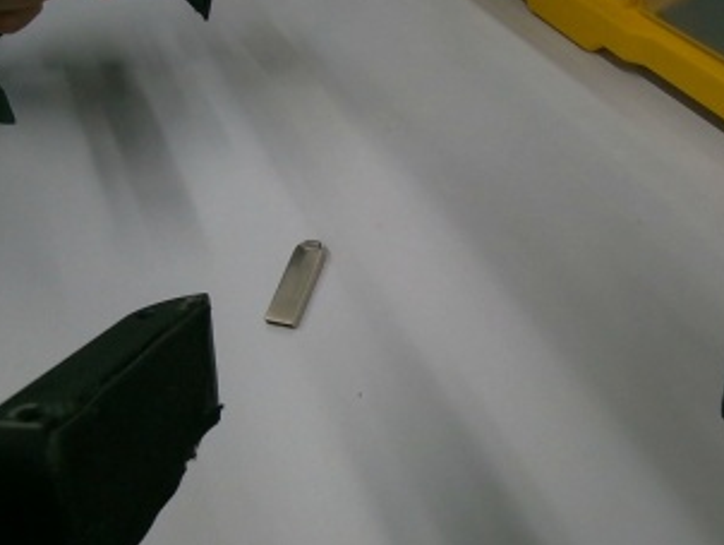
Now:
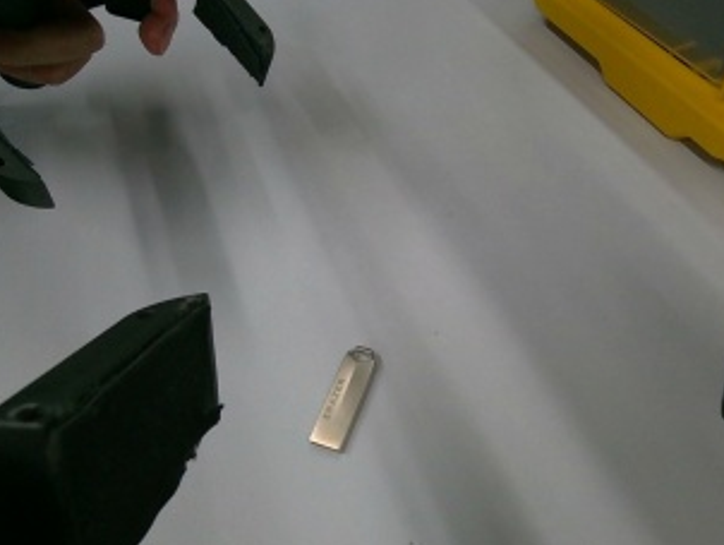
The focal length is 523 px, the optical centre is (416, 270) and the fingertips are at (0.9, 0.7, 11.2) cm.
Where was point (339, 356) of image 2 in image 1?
[289, 250]
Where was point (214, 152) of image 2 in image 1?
[168, 95]
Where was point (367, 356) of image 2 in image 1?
[316, 247]
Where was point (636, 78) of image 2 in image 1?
out of view
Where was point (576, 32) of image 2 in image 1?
out of view
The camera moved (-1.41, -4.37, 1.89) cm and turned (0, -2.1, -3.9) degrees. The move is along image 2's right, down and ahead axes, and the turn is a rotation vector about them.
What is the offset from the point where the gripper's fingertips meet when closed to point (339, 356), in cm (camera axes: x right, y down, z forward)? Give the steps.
In image 1: (289, 250)
Lens distortion: small
With the camera's turn undone = (289, 250) rotated by (0, 2.1, 3.9) degrees = (311, 242)
Parallax in y = 242 - 356 = -114 px
Pixels from centre = 242 - 270 = -28 px
Depth = (focal length × move down - pixels from centre × move ahead) / parallax = (523 × (-4.37) - (-28) × 1.89) / (-114) = (-2285.51 - (-52.92)) / (-114) = -2232.59 / (-114) = 19.6 cm
Right of the camera = (x - centre x) × depth / focal length = (339 - 416) × 19.6 / 523 = -2.9 cm
Down from the camera = (y - centre y) × depth / focal length = (356 - 270) × 19.6 / 523 = 3.2 cm
From the fingertips = (right, down, depth) - fingertips = (-2.9, 3.2, 19.6) - (0.9, 0.7, 11.2) = (-3.8, 2.5, 8.4) cm
Between the fingers? no
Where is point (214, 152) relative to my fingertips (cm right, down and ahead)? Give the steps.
In image 1: (168, 95)
Lens distortion: small
With the camera's turn undone = (168, 95) rotated by (0, 2.1, 3.9) degrees = (203, 82)
Parallax in y = 82 - 152 = -70 px
Pixels from centre = 82 - 270 = -188 px
Depth = (focal length × move down - pixels from centre × move ahead) / parallax = (523 × (-4.37) - (-188) × 1.89) / (-70) = (-2285.51 - (-355.32)) / (-70) = -1930.19 / (-70) = 27.6 cm
Right of the camera = (x - centre x) × depth / focal length = (214 - 416) × 27.6 / 523 = -10.7 cm
Down from the camera = (y - centre y) × depth / focal length = (152 - 270) × 27.6 / 523 = -6.2 cm
From the fingertips = (right, down, depth) - fingertips = (-10.7, -6.2, 27.6) - (0.9, 0.7, 11.2) = (-11.6, -6.9, 16.4) cm
Between the fingers? no
